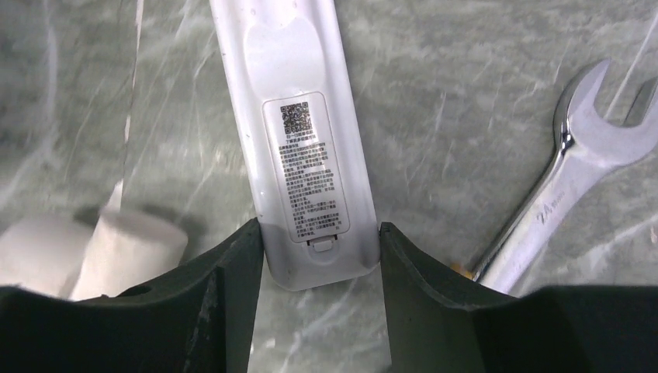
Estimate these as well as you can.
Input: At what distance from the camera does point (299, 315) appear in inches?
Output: Around 6.4 inches
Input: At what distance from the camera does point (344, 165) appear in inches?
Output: Around 5.2 inches
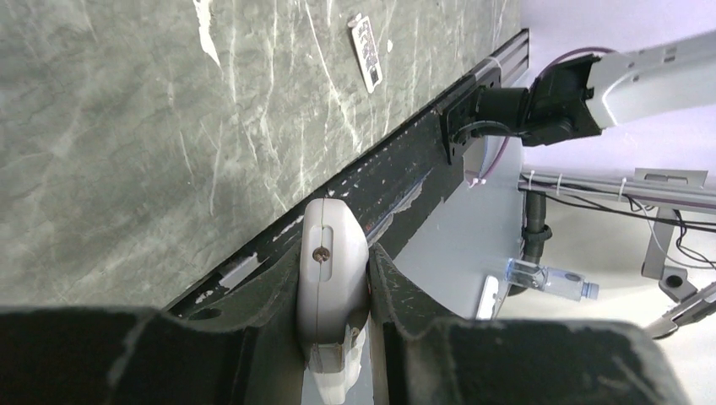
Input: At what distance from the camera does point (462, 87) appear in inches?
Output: Around 18.2 inches
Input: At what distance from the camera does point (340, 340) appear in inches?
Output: Around 4.0 inches
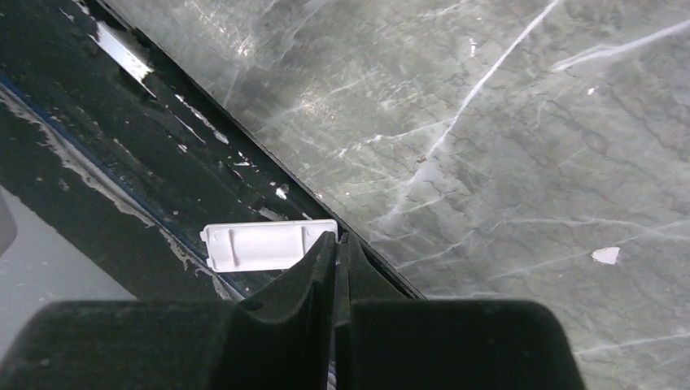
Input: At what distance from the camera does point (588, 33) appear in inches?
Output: Around 4.8 inches
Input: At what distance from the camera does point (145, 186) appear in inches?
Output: Around 7.0 inches
